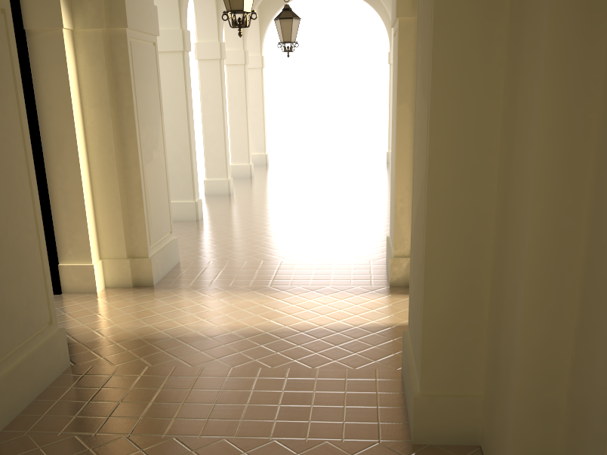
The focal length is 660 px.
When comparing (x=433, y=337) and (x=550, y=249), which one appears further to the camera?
(x=433, y=337)

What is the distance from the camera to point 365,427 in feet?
17.8

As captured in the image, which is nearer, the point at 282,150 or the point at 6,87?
the point at 6,87

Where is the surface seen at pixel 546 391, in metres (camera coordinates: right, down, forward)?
(1.49, 1.01, 3.98)

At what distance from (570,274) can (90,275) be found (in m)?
7.29

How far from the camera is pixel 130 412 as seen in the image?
19.0ft

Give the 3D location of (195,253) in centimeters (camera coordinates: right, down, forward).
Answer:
(-194, 48, 1183)

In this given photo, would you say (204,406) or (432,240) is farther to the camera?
(204,406)

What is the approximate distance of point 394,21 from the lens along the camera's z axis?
9.34 meters

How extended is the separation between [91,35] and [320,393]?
591cm

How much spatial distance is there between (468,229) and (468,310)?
0.62m

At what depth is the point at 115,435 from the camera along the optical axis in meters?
5.39

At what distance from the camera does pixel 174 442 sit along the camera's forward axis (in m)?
5.25

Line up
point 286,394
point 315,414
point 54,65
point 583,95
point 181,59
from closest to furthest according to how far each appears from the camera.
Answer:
point 583,95, point 315,414, point 286,394, point 54,65, point 181,59

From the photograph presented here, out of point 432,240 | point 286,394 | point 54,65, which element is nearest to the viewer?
point 432,240

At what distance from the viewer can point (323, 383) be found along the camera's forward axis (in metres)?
6.31

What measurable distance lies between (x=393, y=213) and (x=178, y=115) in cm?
674

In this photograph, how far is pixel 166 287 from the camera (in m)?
9.73

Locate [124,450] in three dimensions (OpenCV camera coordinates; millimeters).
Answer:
(-1442, 1790, 5147)

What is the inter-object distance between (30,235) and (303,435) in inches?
127

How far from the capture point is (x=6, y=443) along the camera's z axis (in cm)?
529

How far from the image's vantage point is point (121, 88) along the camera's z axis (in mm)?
9367

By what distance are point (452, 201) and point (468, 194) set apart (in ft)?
0.39
